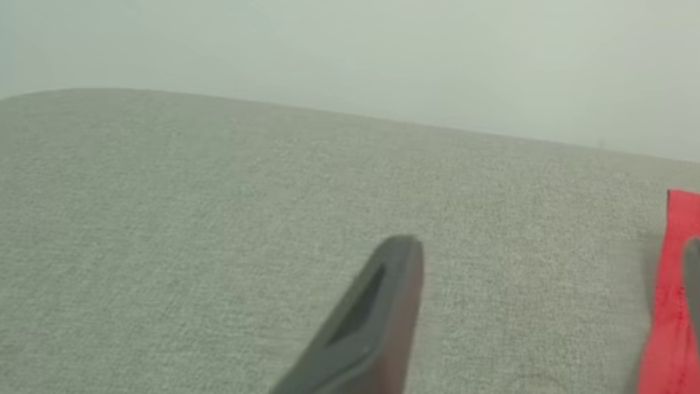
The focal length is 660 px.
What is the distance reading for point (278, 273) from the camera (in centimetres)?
29.1

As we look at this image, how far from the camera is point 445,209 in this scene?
1.104 feet

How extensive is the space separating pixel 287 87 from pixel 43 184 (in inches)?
12.39

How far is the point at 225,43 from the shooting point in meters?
0.65

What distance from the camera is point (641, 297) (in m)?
0.27

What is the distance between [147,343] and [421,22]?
1.390 ft

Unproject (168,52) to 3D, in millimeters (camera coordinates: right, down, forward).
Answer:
(-158, -132, 663)

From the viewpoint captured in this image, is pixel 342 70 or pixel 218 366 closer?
pixel 218 366

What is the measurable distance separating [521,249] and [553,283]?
30 millimetres

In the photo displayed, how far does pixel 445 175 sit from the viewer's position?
0.38 m

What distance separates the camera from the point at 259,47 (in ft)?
2.10

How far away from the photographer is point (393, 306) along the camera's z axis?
0.296 feet

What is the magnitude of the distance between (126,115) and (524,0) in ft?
1.10

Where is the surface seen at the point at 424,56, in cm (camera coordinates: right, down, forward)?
(7.0, -13.1, 61.2)

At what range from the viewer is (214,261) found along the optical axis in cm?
30.0

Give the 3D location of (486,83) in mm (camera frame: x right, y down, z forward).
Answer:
(129, -109, 611)

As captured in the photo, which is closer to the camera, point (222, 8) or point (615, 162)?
point (615, 162)

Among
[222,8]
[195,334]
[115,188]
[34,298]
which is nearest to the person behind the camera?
[195,334]

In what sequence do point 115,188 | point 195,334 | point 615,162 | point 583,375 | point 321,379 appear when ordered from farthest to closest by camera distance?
point 615,162 → point 115,188 → point 195,334 → point 583,375 → point 321,379

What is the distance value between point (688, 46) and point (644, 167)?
226mm

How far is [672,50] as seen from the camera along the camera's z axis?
0.56m

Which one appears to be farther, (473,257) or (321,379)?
(473,257)

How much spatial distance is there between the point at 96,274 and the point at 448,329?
146mm
